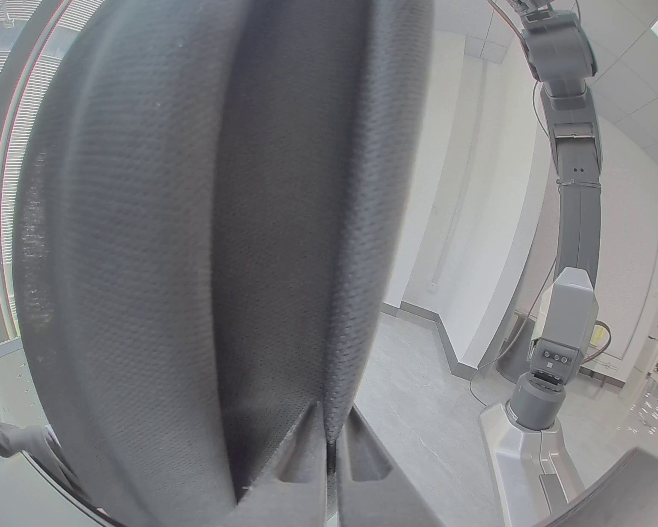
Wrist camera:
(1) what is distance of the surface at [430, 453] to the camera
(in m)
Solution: It's about 0.629m away.
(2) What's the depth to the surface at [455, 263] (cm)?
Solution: About 175.6cm from the camera.
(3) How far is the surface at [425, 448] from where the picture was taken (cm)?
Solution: The depth is 64.8cm.
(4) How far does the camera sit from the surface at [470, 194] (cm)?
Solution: The camera is 168.4cm from the surface at [470, 194].
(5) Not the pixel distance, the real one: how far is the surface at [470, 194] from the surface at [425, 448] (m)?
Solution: Best guess: 1.855m.
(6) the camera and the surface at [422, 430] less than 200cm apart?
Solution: Yes.
